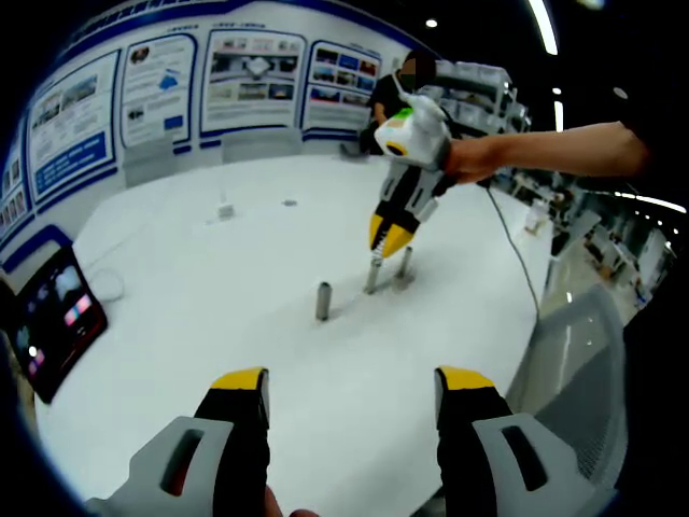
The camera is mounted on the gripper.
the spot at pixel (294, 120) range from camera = 192.6 cm
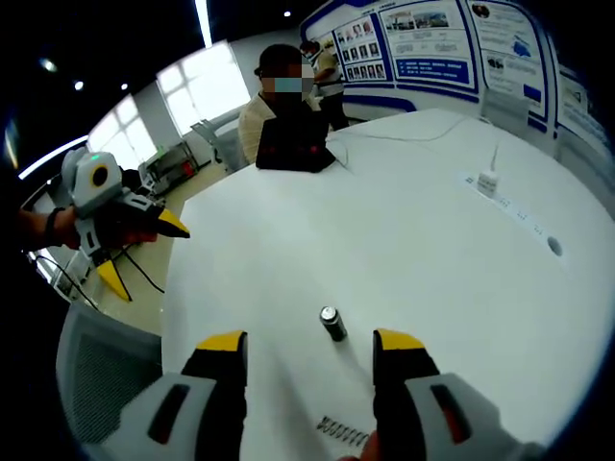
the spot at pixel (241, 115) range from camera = 64.9 cm
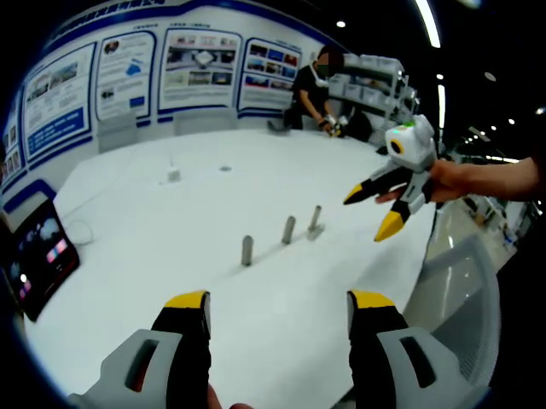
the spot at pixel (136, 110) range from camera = 128.6 cm
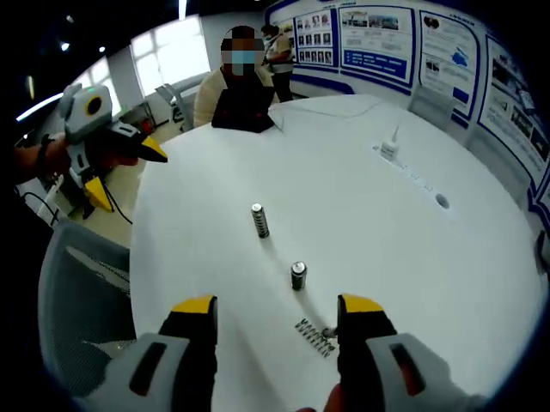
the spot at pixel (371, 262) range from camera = 21.0 cm
